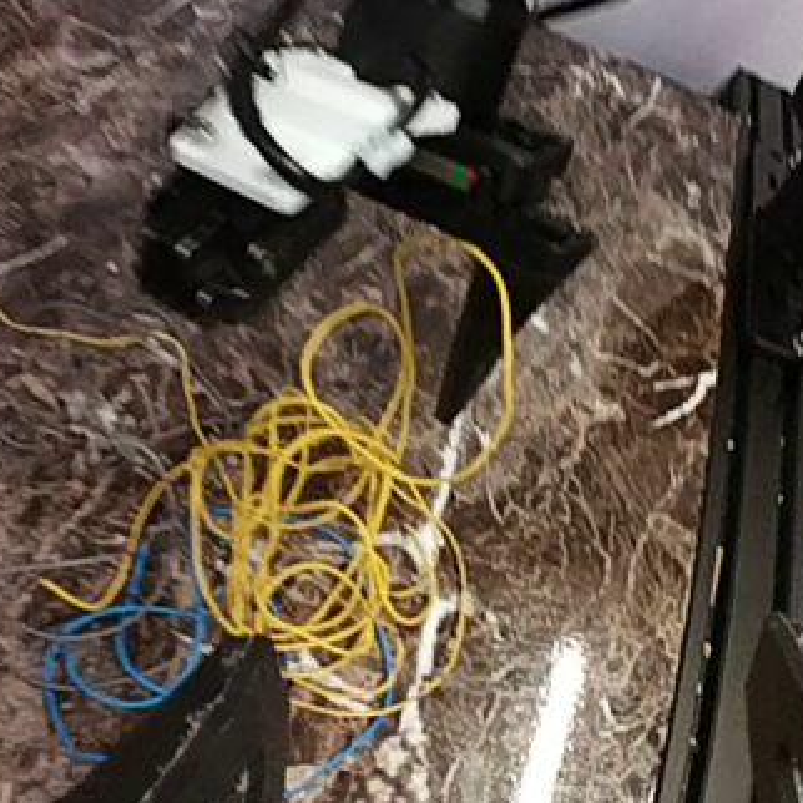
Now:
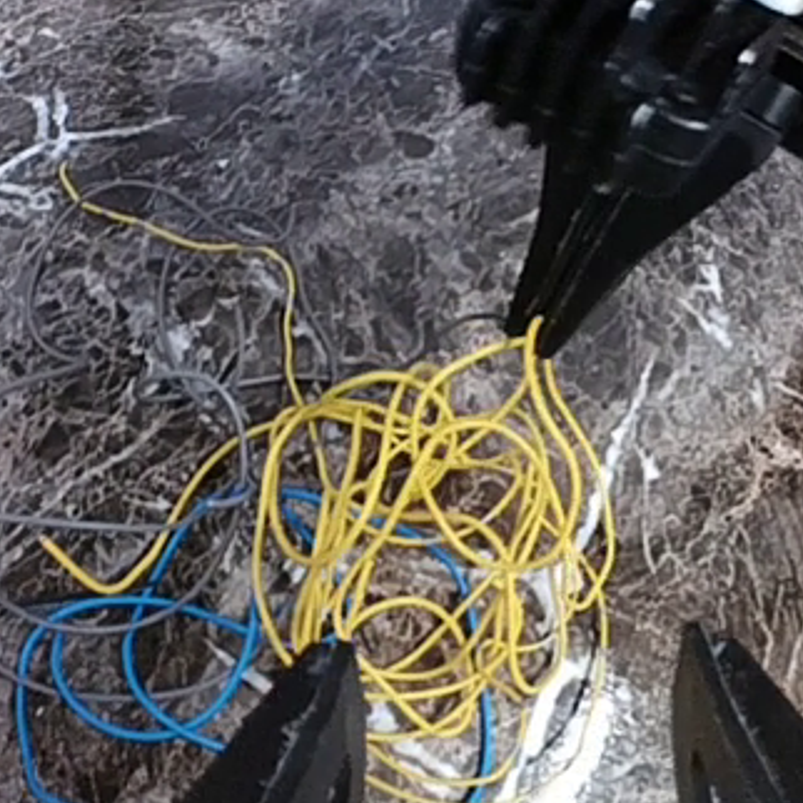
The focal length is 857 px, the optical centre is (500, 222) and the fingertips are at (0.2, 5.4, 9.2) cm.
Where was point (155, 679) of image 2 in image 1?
[142, 662]
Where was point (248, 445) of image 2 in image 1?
[172, 483]
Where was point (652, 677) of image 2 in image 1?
[512, 602]
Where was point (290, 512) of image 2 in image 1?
[214, 525]
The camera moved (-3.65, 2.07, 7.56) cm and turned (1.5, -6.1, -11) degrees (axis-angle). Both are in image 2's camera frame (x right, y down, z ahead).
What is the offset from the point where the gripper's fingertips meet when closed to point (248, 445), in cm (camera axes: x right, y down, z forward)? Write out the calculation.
Match in image 1: (172, 483)
Lens distortion: too large to triangulate
Depth: about 22.7 cm
Right of the camera: about -7.1 cm
Down from the camera: about 6.2 cm
Offset = (right, down, depth) - fingertips = (-7.1, 6.2, 22.7) - (0.2, 5.4, 9.2) = (-7.3, 0.8, 13.5) cm
If I closed now, would that point be between the fingertips? no
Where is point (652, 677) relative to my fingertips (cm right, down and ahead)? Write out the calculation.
Match in image 1: (512, 602)
Lens distortion: too large to triangulate
Depth: about 22.3 cm
Right of the camera: about 4.4 cm
Down from the camera: about 13.2 cm
Offset = (right, down, depth) - fingertips = (4.4, 13.2, 22.3) - (0.2, 5.4, 9.2) = (4.2, 7.8, 13.1) cm
If I closed now, would that point be between the fingertips? no
